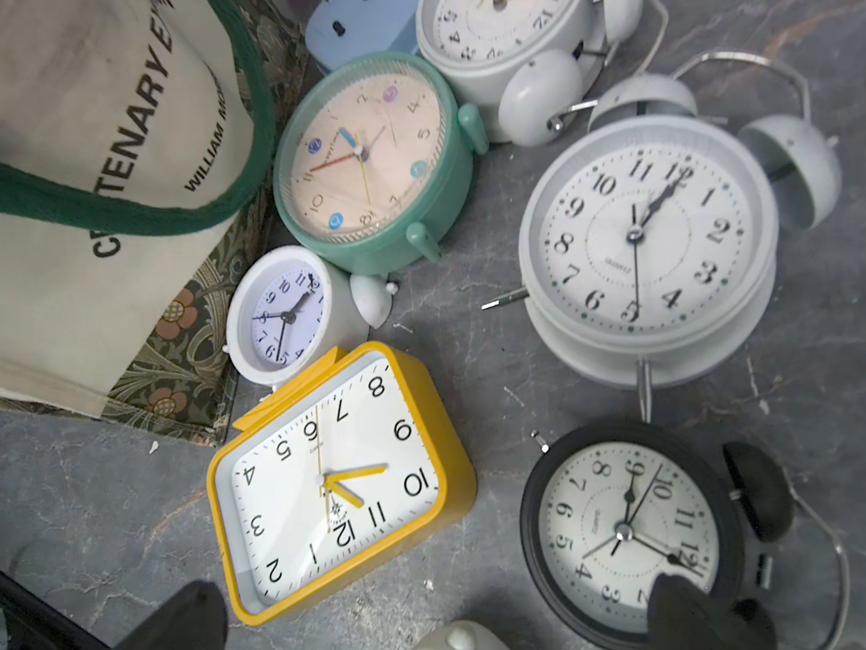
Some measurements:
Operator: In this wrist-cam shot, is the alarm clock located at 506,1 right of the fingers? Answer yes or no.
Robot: Yes
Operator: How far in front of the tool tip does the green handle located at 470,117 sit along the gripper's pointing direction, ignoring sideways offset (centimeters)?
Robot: 21 cm
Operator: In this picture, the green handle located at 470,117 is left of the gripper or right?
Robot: Right
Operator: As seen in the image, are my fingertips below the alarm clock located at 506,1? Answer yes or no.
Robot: Yes
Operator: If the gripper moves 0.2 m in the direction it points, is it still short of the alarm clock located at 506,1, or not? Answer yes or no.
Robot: Yes
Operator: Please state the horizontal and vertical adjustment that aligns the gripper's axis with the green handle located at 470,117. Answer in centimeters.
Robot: Right by 2 cm, up by 8 cm
